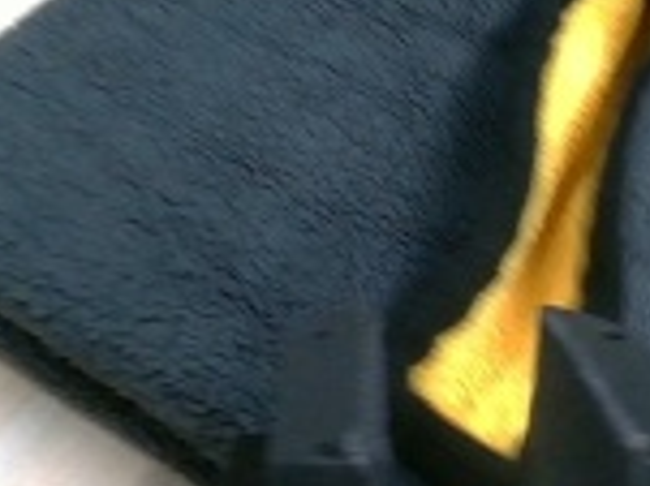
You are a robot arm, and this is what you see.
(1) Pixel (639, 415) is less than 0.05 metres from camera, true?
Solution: Nope
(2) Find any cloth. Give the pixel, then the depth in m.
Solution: (217, 131), 0.189 metres
